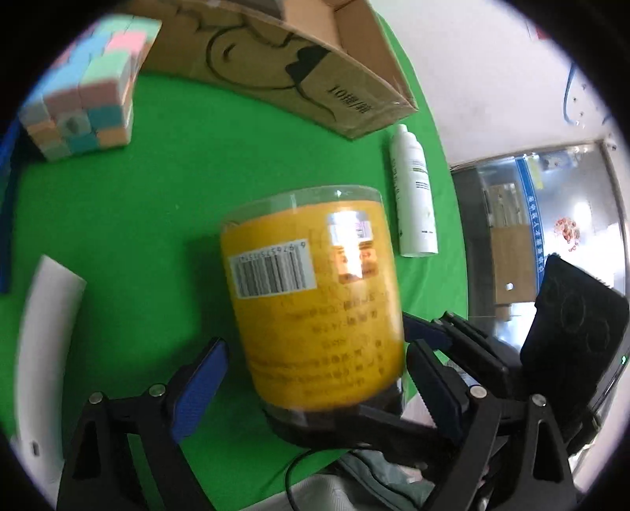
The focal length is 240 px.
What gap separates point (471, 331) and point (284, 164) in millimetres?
190

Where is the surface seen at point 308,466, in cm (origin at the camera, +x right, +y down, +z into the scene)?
(-0.8, 18.6, 17.6)

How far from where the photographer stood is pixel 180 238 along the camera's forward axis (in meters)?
0.119

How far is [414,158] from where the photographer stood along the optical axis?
0.815ft

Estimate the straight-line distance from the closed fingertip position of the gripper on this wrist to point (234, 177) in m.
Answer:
0.111

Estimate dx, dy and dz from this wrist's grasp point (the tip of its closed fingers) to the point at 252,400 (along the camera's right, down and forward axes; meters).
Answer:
(-0.043, 0.054, 0.015)

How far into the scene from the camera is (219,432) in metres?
0.126

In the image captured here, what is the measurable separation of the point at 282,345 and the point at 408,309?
237mm

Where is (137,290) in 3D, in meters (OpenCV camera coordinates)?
(-0.094, 0.010, 0.102)

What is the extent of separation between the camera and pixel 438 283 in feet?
1.187

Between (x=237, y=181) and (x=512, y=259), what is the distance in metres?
2.405

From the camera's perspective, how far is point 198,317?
126mm

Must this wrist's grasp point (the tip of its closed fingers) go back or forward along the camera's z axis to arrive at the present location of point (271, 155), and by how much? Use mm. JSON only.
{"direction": "forward", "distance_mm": 32}

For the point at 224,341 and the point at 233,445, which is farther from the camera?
the point at 233,445

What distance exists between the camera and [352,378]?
87 mm

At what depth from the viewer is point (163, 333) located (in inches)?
4.35

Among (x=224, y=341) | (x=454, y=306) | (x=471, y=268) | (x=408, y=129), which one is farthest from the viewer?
(x=471, y=268)

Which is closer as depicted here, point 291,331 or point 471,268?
point 291,331

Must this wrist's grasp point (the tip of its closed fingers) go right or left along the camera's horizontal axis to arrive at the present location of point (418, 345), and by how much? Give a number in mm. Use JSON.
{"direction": "right", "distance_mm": 47}

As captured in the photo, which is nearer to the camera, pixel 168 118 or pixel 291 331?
pixel 291 331

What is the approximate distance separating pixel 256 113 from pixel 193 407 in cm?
18.9

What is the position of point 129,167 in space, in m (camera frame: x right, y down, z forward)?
(-0.104, -0.058, 0.096)

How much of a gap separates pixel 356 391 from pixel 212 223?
0.119 meters

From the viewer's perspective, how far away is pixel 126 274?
0.098 meters

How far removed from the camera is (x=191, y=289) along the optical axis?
0.406 ft

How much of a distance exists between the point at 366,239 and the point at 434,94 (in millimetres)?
1554

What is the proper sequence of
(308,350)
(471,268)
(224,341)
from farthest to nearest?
(471,268)
(224,341)
(308,350)
